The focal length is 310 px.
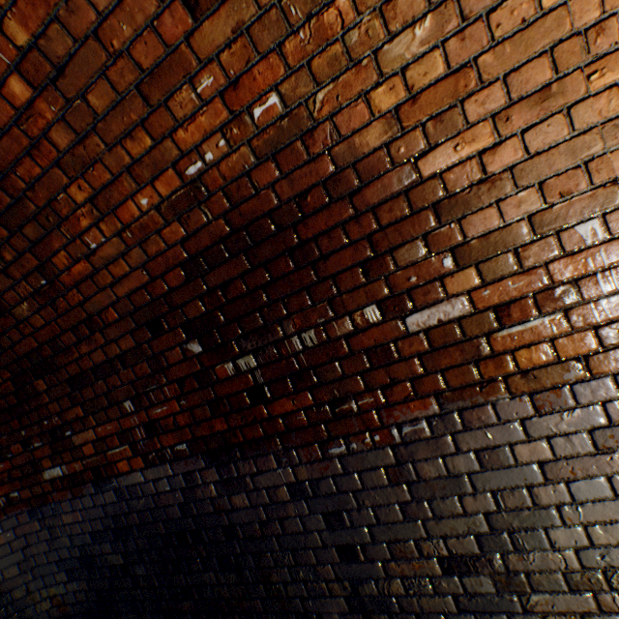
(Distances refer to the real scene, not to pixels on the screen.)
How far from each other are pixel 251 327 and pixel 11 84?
135 centimetres

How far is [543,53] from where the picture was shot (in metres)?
0.98

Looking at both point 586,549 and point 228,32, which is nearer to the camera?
point 228,32

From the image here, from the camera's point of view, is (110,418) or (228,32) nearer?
(228,32)

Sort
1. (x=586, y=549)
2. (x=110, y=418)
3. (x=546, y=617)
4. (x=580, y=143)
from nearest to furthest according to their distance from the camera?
(x=580, y=143)
(x=586, y=549)
(x=546, y=617)
(x=110, y=418)

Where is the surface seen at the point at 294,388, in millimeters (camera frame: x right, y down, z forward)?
(-76, 399, 1568)

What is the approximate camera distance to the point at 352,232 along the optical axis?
1.31 m

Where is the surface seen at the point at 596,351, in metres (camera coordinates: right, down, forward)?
(1.04, 0.15, 1.13)

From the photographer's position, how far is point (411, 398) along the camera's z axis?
1.38 metres

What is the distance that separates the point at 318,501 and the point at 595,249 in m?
1.63

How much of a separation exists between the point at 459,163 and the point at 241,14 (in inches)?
35.8

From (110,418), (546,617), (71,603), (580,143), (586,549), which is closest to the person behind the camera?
(580,143)

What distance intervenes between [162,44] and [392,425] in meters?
1.77

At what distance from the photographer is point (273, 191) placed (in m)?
1.33

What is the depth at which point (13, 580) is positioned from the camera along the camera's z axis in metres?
2.56

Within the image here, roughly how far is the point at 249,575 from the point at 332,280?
1.85 metres

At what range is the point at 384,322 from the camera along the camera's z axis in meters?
1.36

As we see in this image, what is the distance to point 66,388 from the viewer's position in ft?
7.03

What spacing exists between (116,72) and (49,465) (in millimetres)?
2765

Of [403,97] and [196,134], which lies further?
[196,134]

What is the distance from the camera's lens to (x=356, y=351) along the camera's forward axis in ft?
4.68

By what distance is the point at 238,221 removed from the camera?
142 centimetres

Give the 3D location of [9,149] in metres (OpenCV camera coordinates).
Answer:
(-1.33, -0.71, 1.37)
